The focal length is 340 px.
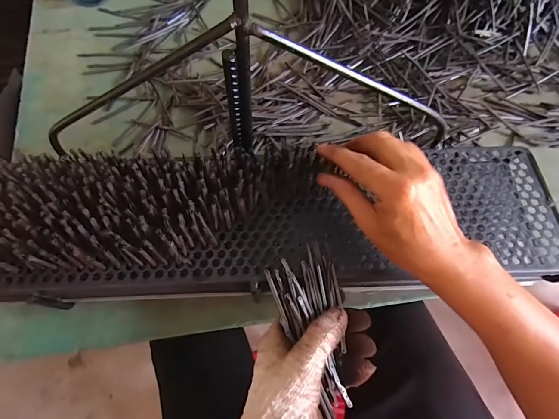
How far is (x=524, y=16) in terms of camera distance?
0.54 m

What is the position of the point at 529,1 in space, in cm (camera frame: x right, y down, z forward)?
(37.4, -31.3, 53.3)

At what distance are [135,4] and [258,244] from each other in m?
0.50

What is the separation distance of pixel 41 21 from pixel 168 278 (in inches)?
20.54

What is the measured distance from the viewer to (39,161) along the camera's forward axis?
12.63 inches

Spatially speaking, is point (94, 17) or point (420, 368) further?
point (94, 17)

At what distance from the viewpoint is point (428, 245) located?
25.6cm

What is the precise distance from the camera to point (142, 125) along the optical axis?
1.535ft

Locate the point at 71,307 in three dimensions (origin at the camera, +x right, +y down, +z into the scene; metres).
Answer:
(-0.230, 0.108, 0.361)

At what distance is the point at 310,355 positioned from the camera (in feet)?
0.86

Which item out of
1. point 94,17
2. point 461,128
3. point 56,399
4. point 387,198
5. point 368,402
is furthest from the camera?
point 56,399

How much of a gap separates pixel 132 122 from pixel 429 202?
15.76 inches

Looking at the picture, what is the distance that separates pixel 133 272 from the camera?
31.1cm

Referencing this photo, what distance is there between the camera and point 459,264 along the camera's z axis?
0.849ft

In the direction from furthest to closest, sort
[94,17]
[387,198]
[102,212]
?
1. [94,17]
2. [102,212]
3. [387,198]

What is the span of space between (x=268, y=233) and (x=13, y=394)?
93.5 centimetres

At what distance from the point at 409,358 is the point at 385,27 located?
48.1 cm

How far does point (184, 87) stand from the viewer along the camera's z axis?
491 mm

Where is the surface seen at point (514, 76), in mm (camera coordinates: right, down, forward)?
(355, -202, 537)

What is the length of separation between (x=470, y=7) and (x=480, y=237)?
0.42 m

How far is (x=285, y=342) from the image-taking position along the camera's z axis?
0.29 m

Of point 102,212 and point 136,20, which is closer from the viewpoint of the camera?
point 102,212

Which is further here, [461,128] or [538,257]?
[461,128]
